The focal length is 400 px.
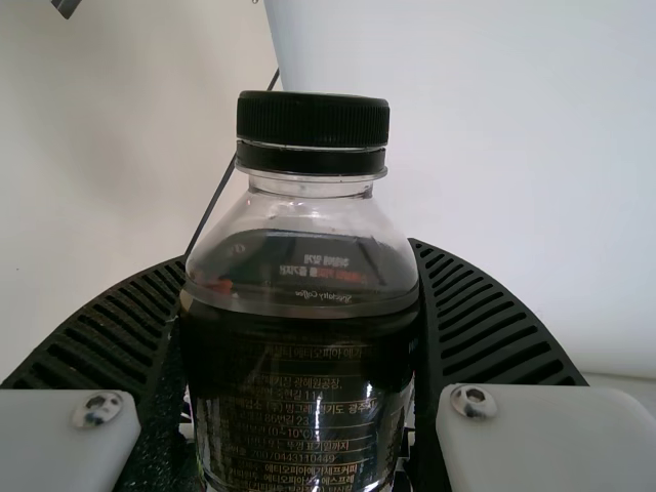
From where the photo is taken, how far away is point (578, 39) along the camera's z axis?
0.50 metres

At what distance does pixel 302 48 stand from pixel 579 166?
489mm

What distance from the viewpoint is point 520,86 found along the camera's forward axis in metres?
0.58

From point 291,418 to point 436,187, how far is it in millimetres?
720

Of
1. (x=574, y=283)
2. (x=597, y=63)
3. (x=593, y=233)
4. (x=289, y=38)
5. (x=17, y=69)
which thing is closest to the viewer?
(x=17, y=69)

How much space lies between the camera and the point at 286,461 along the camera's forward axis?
0.297ft

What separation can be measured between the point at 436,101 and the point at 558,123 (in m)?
0.19

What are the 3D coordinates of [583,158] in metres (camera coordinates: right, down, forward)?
(0.410, -0.130, 0.636)

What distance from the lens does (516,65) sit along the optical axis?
1.814ft

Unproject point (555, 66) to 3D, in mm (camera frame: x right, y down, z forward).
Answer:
(308, -235, 537)

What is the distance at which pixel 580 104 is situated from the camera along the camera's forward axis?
56.8 cm

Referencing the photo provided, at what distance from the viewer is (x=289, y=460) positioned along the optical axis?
0.296 ft

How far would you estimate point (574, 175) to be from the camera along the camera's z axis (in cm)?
66.5

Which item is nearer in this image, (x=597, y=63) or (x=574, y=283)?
(x=597, y=63)

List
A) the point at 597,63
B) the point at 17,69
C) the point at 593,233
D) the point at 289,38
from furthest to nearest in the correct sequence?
the point at 593,233, the point at 289,38, the point at 597,63, the point at 17,69

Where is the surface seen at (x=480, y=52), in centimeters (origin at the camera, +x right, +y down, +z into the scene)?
(21.2, -26.0, 55.3)

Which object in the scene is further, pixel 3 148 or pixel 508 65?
pixel 508 65

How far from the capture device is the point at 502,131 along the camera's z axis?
0.65 m

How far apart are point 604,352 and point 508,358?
3.920 feet

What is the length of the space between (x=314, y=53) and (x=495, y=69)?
27.6 cm

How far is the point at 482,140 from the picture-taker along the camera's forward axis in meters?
0.67

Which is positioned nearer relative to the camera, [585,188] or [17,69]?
[17,69]

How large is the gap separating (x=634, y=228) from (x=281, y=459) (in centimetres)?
82.8
